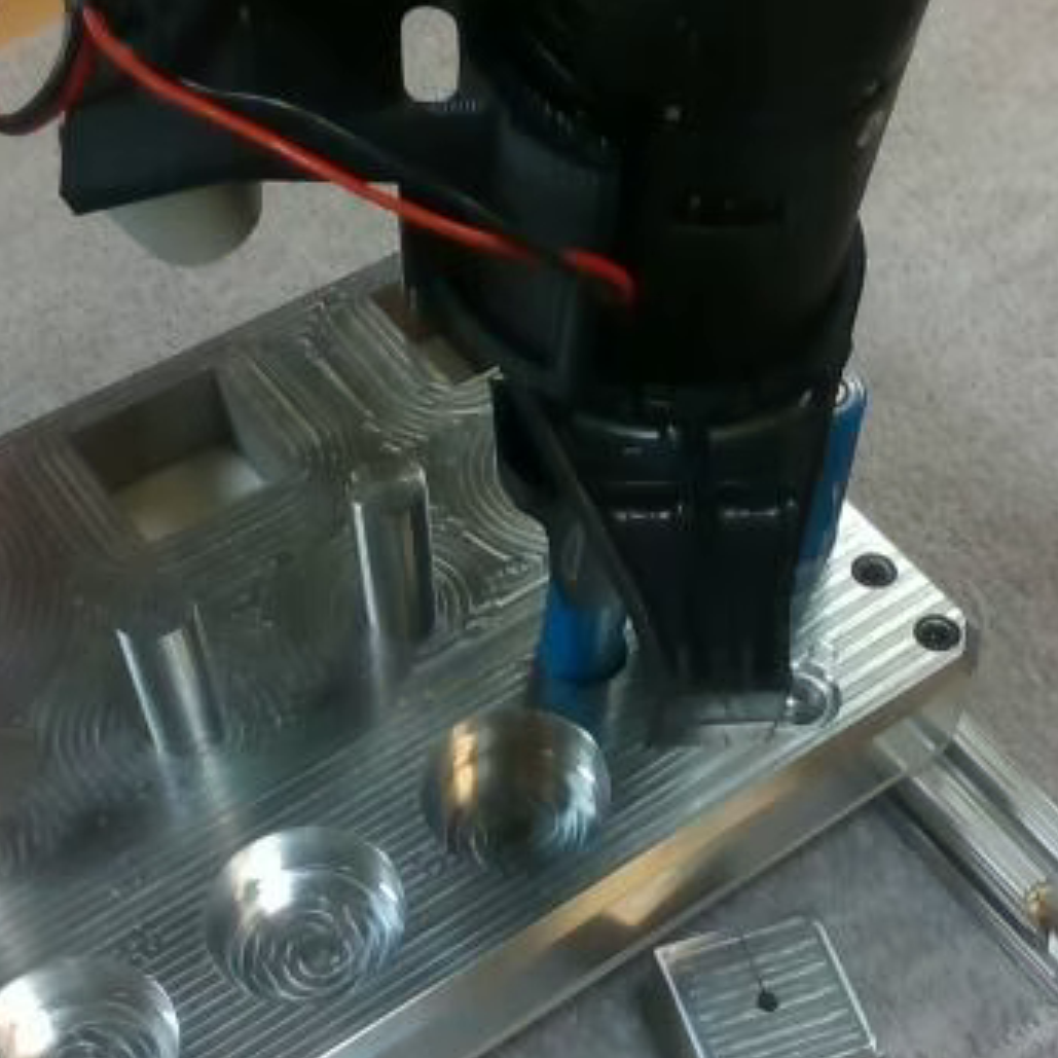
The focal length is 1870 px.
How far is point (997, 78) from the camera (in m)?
0.621
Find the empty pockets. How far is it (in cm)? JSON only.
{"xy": [316, 911], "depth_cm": 38.5}
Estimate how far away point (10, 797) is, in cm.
39.5
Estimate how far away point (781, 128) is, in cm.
24.4
